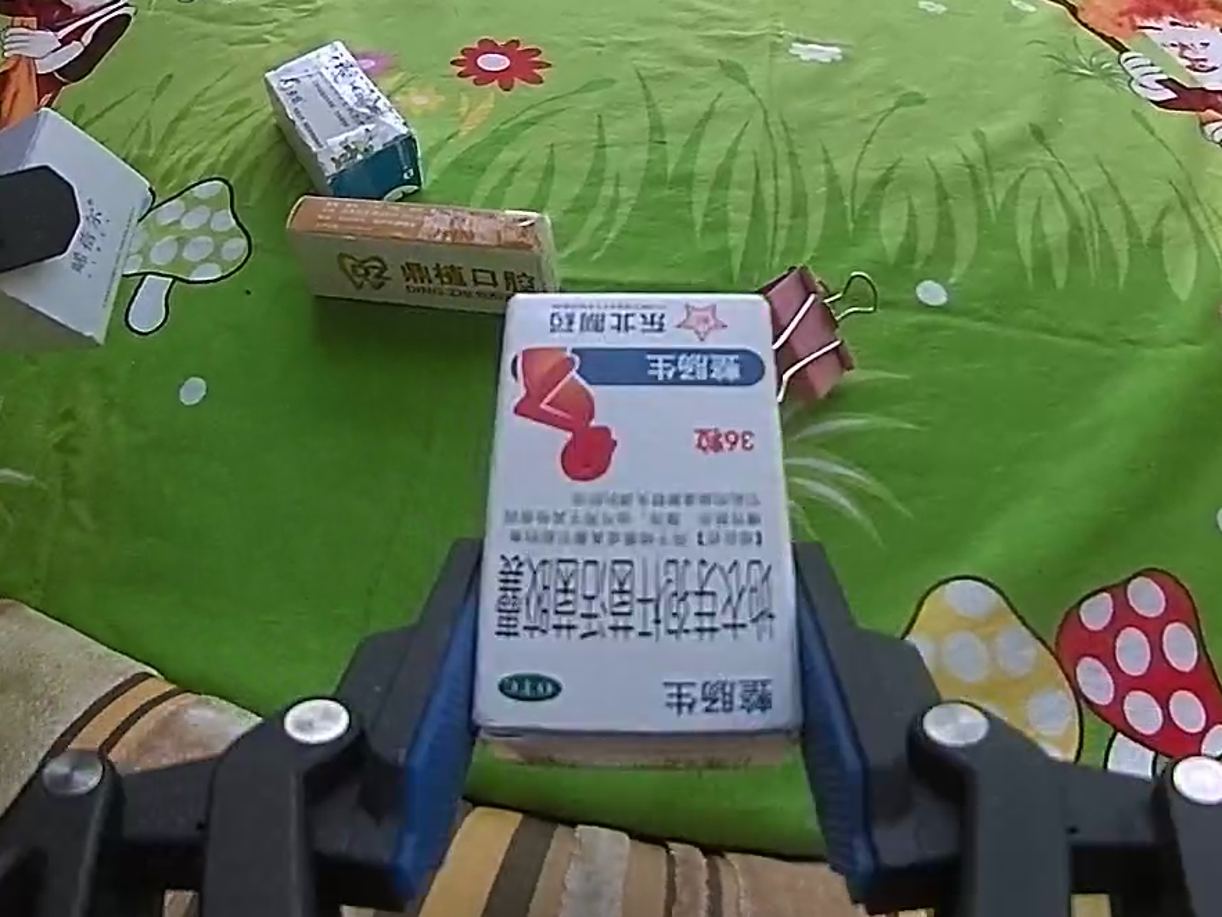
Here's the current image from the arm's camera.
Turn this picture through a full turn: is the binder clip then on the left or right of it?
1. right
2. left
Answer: 1
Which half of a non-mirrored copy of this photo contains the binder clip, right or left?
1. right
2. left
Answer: 1
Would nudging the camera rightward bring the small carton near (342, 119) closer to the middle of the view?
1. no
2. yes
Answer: 1
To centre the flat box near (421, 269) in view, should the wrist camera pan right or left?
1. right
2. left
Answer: 2
